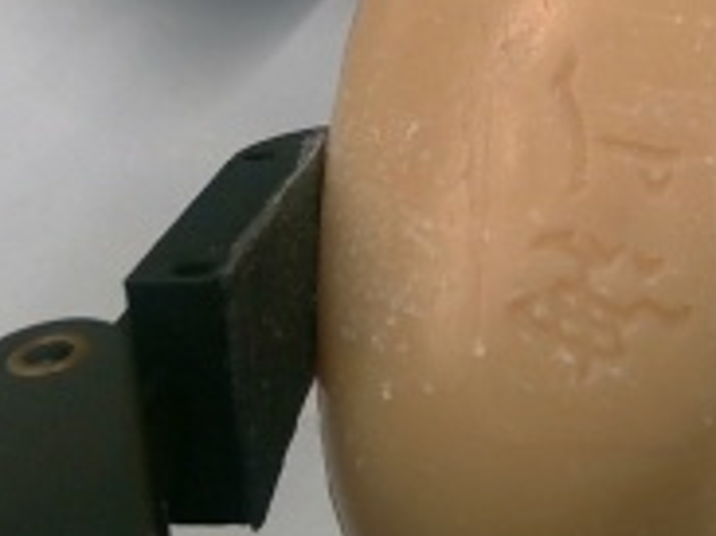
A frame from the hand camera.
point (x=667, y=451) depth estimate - 73 millimeters
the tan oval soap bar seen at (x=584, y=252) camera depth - 73 millimeters
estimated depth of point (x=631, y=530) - 74 millimeters
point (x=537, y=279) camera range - 74 millimeters
